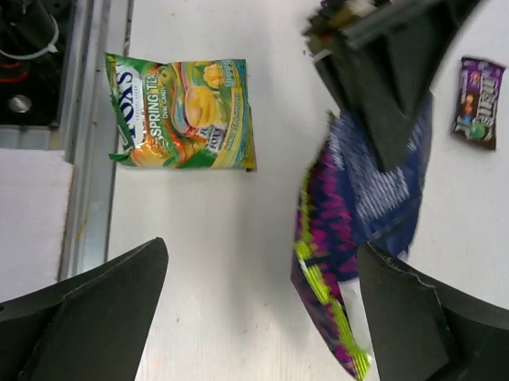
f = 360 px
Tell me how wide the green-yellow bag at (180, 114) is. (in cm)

14.0 cm.

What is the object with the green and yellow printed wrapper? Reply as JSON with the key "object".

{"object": "snack bag"}

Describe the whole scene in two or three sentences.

Several colourful packaged snacks lie on a pale, flat surface, seen from a gripper-mounted camera. Dark gripper parts show at the lower edges, and another dark mechanical part reaches in from the top over a blue and purple package. A metal frame edge with some dark equipment beyond it runs along the left side.

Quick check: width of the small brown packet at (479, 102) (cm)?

5.3 cm.

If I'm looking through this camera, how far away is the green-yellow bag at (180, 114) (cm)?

35.7 cm.

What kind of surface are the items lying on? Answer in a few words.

A plain white surface

